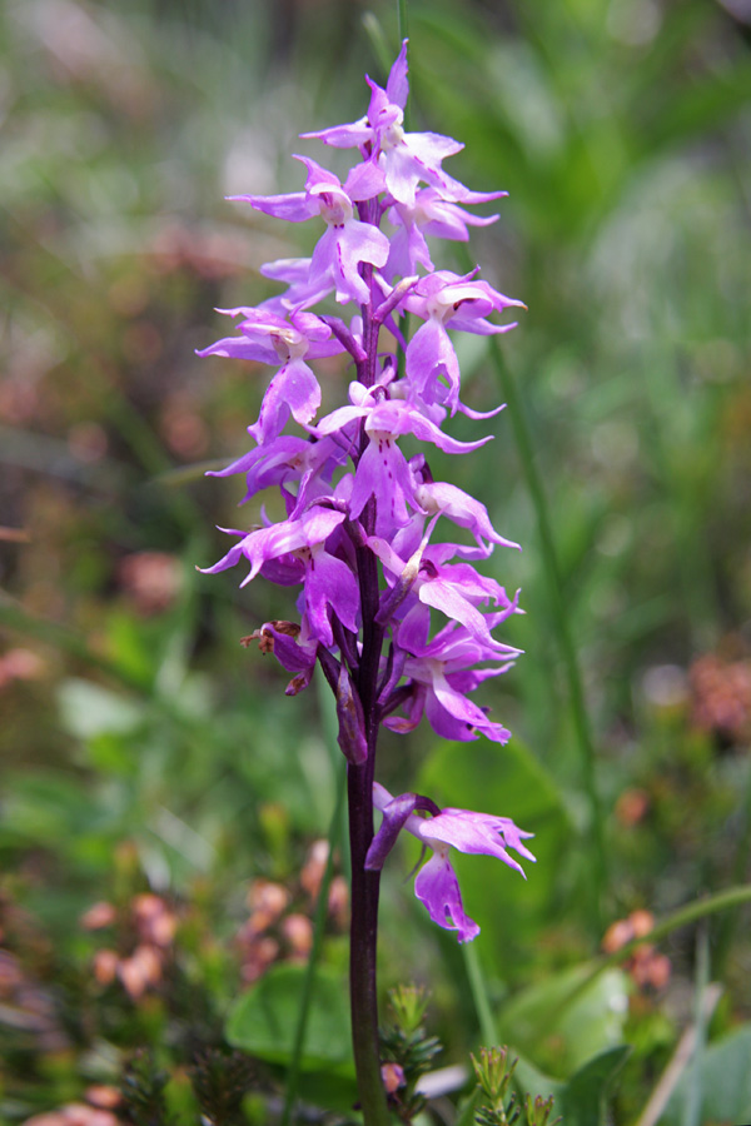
The individual orchid floret seen at (x=386, y=449) or the green leaf seen at (x=566, y=1022): which one is nearer the camera?
Pretty sure it's the individual orchid floret.
How wide is the individual orchid floret seen at (x=386, y=449), so I know how far to open the claw? I need it in meters. Round it.
About 0.02 m across.
What gripper opening do I need for the flower cluster? I need it in meters. Round it.
That'd be about 0.03 m.
Report the longest visible dimension of the flower cluster. I need it in meters. Round it.
I'd say 0.11 m.
